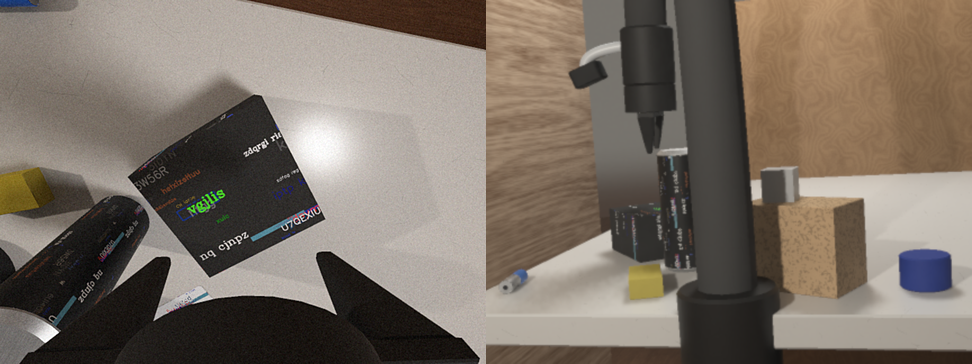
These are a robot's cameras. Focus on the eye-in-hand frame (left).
With the can at x=69, y=275 set to zero depth, the block at x=23, y=190 sits at 6.9 cm.
From the viewpoint of this photo, the box at x=229, y=188 is 17.3 cm away.
Between the spot at pixel x=304, y=20 and the spot at pixel x=462, y=187, the one closer to the camera is the spot at pixel x=304, y=20.
From the lens, the spot at pixel x=117, y=253 is about 17.3 cm away.
